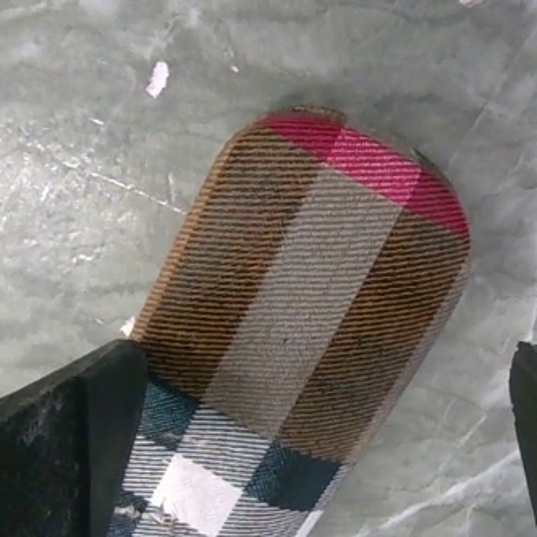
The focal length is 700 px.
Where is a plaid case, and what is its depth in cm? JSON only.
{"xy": [304, 295], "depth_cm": 14.2}
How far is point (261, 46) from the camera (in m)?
0.157
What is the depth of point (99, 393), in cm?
12.0
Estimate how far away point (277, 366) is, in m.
0.148
